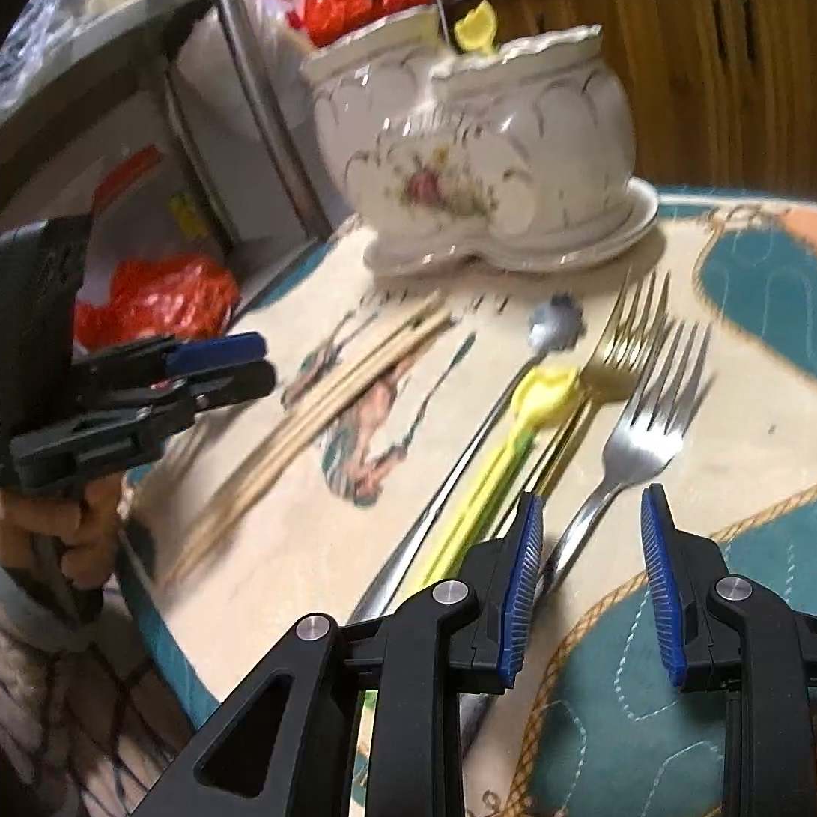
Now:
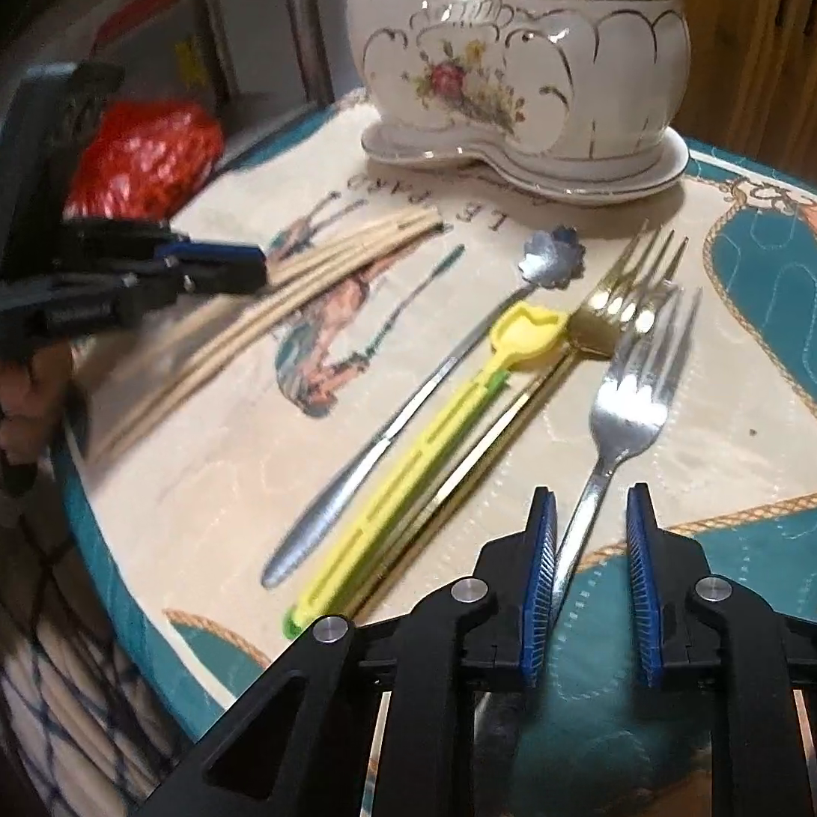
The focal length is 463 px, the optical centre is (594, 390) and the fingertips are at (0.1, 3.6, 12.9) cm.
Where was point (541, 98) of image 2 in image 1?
[507, 182]
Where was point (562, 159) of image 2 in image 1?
[543, 234]
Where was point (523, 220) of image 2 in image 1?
[524, 298]
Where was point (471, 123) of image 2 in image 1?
[456, 221]
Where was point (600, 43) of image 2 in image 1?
[543, 119]
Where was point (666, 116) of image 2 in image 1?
[626, 169]
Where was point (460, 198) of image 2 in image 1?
[464, 292]
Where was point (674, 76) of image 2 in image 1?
[620, 131]
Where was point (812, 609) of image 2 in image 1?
out of view
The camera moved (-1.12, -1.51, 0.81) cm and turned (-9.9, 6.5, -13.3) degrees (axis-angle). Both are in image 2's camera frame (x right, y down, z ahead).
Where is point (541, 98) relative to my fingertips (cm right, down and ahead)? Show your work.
Same point in image 1: (507, 182)
Lens distortion: too large to triangulate
Depth ≈ 15.1 cm
Right of the camera ≈ -2.0 cm
Down from the camera ≈ -11.2 cm
Offset = (right, down, depth) − fingertips = (-2.0, -11.2, 15.1) − (0.1, 3.6, 12.9) = (-2.1, -14.8, 2.2) cm
If I closed now, would that point be between the fingertips? no
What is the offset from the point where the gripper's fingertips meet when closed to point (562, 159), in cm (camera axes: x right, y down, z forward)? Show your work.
Same point in image 1: (543, 234)
Lens distortion: too large to triangulate
Depth ≈ 18.1 cm
Right of the camera ≈ -1.4 cm
Down from the camera ≈ -9.9 cm
Offset = (right, down, depth) − fingertips = (-1.4, -9.9, 18.1) − (0.1, 3.6, 12.9) = (-1.5, -13.5, 5.2) cm
If I closed now, would that point be between the fingertips? no
